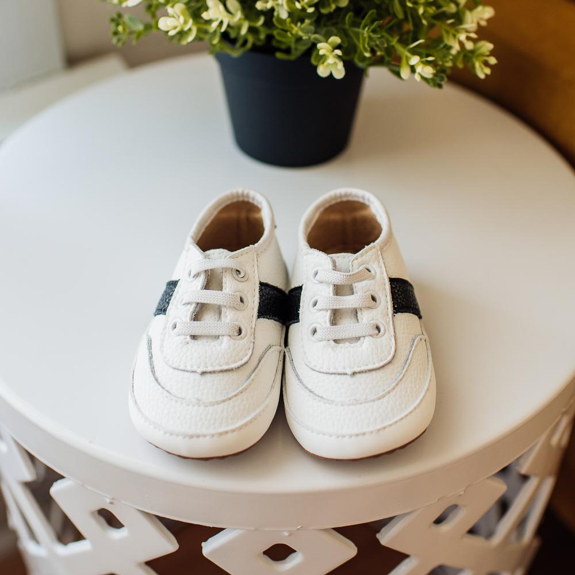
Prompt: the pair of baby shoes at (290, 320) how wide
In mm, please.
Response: 114 millimetres

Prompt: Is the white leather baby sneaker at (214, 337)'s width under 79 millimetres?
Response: yes

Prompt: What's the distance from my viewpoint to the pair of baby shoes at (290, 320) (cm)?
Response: 39.9 centimetres

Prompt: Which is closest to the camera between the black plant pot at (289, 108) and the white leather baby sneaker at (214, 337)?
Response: the white leather baby sneaker

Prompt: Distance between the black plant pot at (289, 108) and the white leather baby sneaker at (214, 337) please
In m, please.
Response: 0.155 metres

